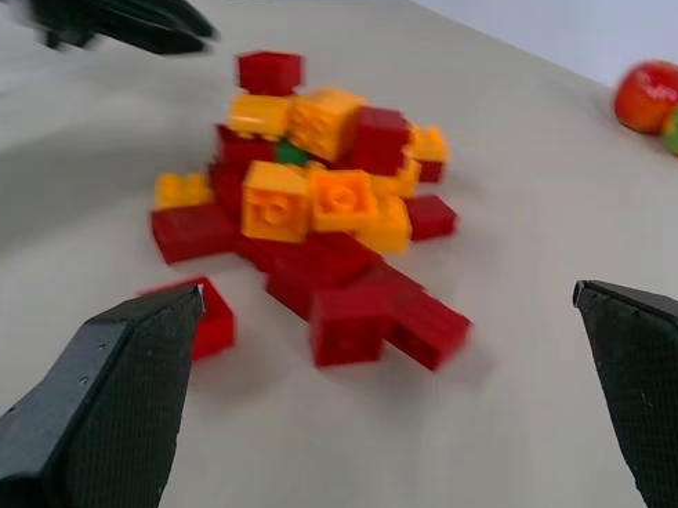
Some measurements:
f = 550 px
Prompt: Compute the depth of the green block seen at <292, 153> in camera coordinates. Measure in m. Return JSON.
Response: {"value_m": 0.322}

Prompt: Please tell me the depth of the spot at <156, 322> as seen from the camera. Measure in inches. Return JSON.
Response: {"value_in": 3.2}

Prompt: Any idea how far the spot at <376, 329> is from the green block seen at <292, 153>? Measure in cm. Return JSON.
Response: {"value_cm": 13.8}

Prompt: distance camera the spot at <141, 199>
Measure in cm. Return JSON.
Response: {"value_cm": 32.9}

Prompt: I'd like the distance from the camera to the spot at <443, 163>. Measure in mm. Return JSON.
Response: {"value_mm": 373}

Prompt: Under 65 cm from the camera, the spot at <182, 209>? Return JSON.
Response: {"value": true}

